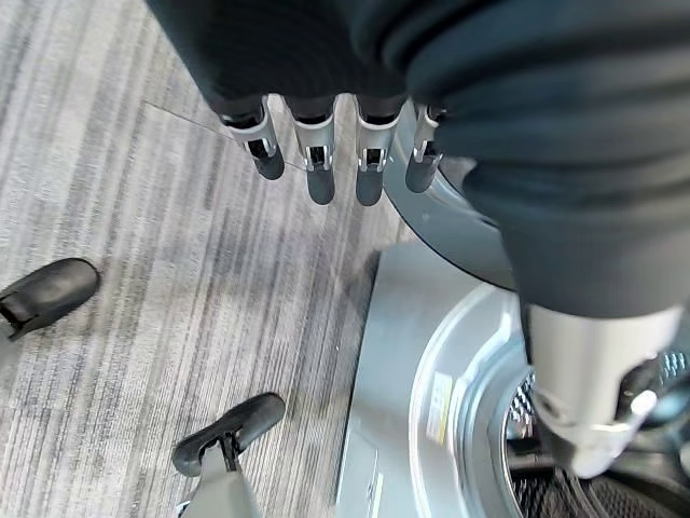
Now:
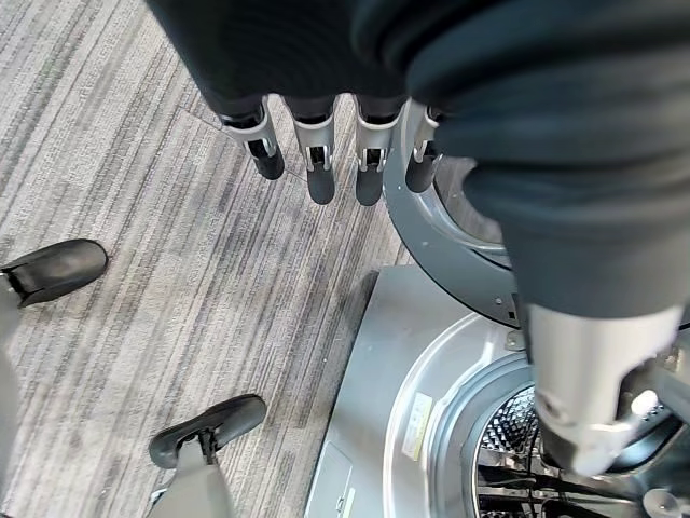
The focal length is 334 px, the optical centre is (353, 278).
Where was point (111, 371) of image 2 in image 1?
[122, 388]
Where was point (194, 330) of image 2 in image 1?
[200, 336]
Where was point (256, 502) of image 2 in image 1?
[286, 496]
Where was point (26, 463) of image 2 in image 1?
[53, 489]
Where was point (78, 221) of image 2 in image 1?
[61, 240]
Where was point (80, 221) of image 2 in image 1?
[63, 240]
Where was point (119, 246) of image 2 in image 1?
[107, 260]
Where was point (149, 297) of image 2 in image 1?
[148, 308]
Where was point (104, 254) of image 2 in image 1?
[93, 271]
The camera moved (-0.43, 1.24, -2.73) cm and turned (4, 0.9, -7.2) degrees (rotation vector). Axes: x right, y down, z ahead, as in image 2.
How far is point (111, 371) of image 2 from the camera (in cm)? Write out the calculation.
In image 1: (122, 388)
Lens distortion: small
Without the rotation = (122, 388) rotated by (-4, -0.9, 7.2) degrees = (95, 384)
Disparity in x = 95 − 111 = -16 px
Pixels from centre = 95 − 353 = -258 px
Depth = (focal length × move right − pixels from centre × move ahead) / disparity = (334 × (-0.43) − (-258) × (-2.73)) / (-16) = (-143.62 − 704.34) / (-16) = -847.96 / (-16) = 53.0 cm
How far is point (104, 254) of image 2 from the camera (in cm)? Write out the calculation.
In image 1: (93, 271)
Lens distortion: small
Without the rotation = (93, 271) rotated by (-4, -0.9, 7.2) degrees = (87, 261)
Disparity in x = 87 − 104 = -17 px
Pixels from centre = 87 − 353 = -266 px
Depth = (focal length × move right − pixels from centre × move ahead) / disparity = (334 × (-0.43) − (-266) × (-2.73)) / (-17) = (-143.62 − 726.18) / (-17) = -869.8 / (-17) = 51.2 cm
